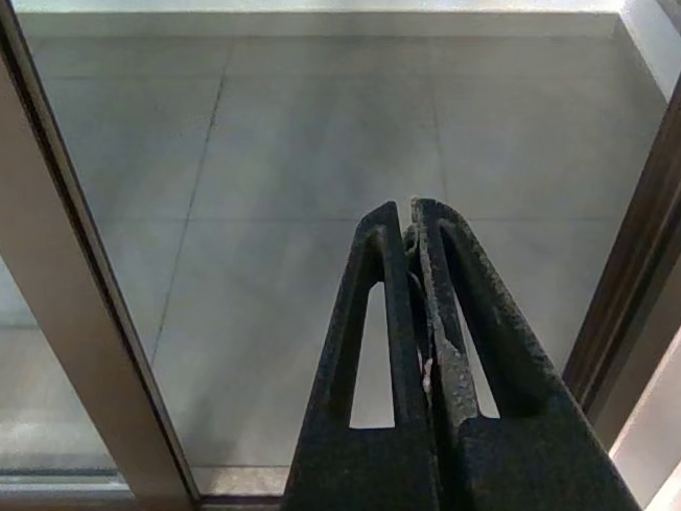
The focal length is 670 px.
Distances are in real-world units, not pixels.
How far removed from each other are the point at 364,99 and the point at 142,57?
68.1 cm

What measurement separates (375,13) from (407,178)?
70.1 centimetres

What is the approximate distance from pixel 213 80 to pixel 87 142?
39.3 centimetres

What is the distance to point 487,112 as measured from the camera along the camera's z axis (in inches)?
70.10

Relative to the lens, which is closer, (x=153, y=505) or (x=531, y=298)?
(x=153, y=505)

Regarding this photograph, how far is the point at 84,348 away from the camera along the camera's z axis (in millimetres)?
744

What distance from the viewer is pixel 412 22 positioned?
2049mm

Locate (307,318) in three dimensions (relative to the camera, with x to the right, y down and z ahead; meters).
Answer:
(-0.066, 0.125, 1.342)

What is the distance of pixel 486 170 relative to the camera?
162.9 cm

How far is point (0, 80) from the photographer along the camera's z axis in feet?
1.667

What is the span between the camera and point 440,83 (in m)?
1.870

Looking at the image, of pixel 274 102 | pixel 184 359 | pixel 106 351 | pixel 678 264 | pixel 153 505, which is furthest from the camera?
pixel 274 102

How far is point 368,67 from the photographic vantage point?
1931 mm

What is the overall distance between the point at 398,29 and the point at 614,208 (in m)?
0.905

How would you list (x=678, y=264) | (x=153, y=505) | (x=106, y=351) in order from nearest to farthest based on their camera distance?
(x=678, y=264), (x=106, y=351), (x=153, y=505)

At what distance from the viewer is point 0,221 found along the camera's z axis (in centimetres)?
60.4

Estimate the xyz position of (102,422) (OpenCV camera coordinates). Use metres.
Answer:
(-0.301, 0.212, 0.857)

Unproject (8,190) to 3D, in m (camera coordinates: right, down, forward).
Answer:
(-0.286, -0.056, 0.580)

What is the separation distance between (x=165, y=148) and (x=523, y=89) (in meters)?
0.983

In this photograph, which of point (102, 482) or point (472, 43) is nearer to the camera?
point (102, 482)

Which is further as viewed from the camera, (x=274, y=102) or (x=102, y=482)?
(x=274, y=102)

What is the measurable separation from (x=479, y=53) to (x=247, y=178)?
0.835m

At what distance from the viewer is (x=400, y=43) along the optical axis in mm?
2010
